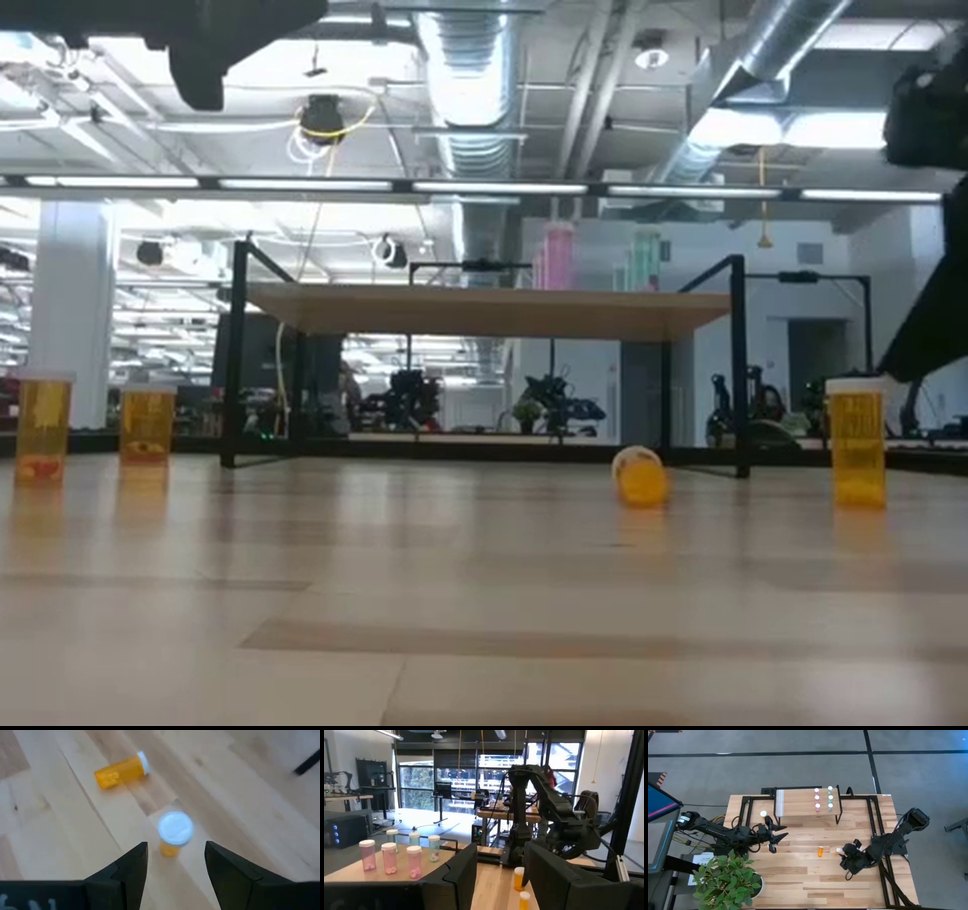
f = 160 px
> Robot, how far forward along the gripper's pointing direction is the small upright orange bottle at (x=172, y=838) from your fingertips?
7mm.
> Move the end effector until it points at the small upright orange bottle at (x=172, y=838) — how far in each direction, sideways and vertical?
Left 3mm and up 4mm.
